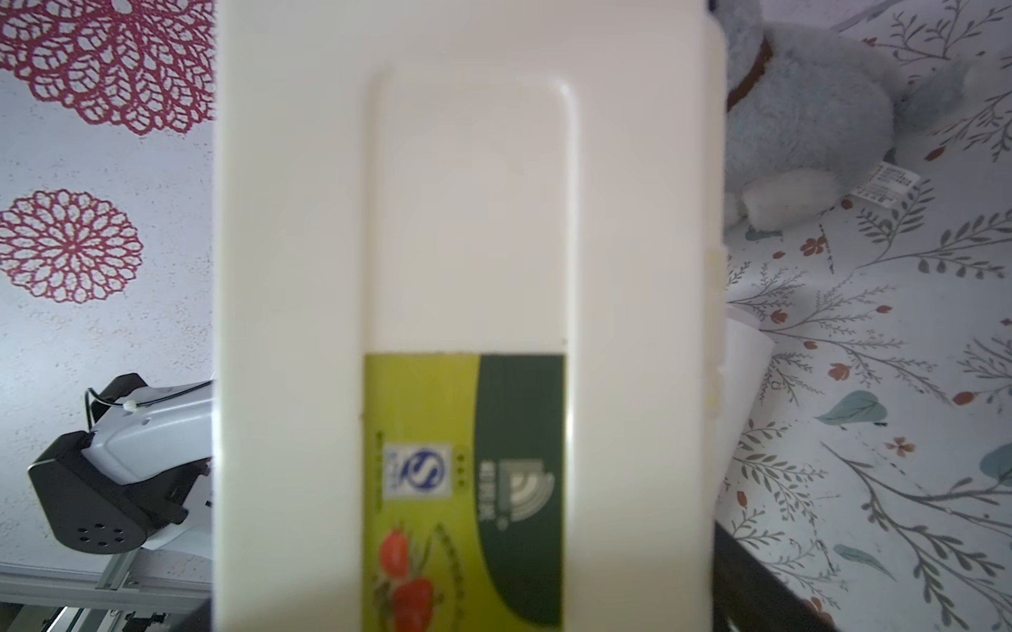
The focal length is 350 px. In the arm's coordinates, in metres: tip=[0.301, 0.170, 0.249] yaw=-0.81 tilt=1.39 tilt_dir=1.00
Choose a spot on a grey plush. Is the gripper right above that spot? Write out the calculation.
Grey plush: pixel (820, 119)
Going straight down, the gripper lands at: (837, 618)
Gap right in the image ≈ 0.154 m (as if seen from straight overhead; perspective puts the point's pixel left of the landing spot)
Gap up in the image ≈ 0.230 m
Image right, in the arm's axes = (cos(yaw), sin(yaw)) = (cos(-0.81), sin(-0.81)) = (0.689, -0.724)
Image up, in the arm's axes = (-sin(yaw), cos(yaw)) = (0.724, 0.689)
Move = gap right · image right + gap up · image up = 0.154 · (0.689, -0.724) + 0.230 · (0.724, 0.689) = (0.273, 0.047) m
New position = tip + move = (0.301, 0.170) + (0.273, 0.047) = (0.574, 0.217) m
Distance to move = √(0.273² + 0.047²) = 0.277 m
Lined up (within 0.02 m)? 0.277 ≥ 0.02, so no
